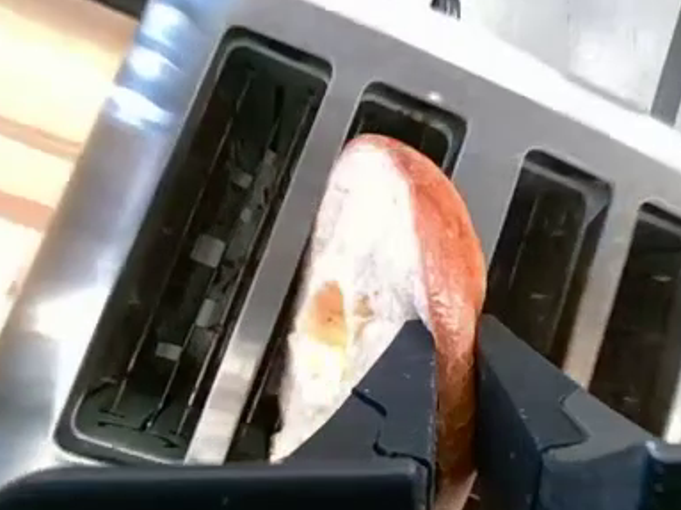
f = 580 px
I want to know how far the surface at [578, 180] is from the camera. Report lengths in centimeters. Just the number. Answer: 19.8
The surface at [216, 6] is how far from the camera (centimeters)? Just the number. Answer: 18.7
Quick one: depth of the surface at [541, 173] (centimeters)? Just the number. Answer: 19.6
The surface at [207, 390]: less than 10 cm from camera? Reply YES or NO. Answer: NO
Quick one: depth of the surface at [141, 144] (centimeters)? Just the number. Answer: 18.3
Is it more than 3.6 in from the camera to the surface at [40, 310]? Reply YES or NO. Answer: YES
